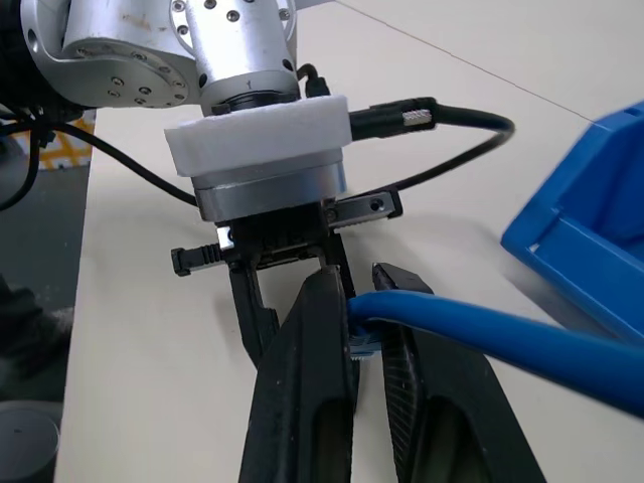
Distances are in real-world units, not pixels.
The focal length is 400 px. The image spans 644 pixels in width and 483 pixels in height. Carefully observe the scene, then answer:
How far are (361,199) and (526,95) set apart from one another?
0.259 metres

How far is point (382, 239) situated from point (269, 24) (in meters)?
0.131

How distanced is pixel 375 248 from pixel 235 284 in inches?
3.98

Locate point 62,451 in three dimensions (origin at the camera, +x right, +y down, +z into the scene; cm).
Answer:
(-11.2, 9.2, 17.3)

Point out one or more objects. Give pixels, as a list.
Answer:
- blue cable (483, 326)

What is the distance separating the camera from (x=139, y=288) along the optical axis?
0.770 feet

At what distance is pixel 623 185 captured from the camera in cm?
17.6

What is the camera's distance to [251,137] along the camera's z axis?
106 millimetres

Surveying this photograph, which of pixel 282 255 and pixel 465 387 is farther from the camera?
pixel 282 255

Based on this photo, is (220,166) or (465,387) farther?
(220,166)

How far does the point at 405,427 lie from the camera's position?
0.222 feet

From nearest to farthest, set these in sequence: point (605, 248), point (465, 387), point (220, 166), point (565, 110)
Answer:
point (465, 387) < point (220, 166) < point (605, 248) < point (565, 110)

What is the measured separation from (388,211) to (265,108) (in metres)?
0.079

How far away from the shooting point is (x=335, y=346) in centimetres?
6.6

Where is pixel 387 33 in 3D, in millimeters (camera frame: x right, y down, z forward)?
(87, -254, 476)

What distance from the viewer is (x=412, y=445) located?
0.213 feet

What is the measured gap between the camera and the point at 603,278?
155mm

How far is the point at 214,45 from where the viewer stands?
0.524ft
